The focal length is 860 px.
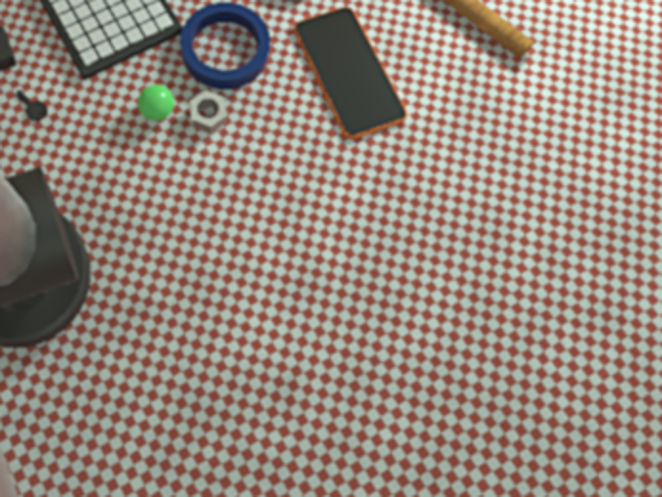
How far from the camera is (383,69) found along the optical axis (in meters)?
0.969

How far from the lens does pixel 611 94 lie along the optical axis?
1006mm

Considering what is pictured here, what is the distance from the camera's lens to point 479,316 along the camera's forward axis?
2.984ft

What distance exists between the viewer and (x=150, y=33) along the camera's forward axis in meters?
0.933

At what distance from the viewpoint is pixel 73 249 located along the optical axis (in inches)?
32.79

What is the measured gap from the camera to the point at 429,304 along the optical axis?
90.6 cm
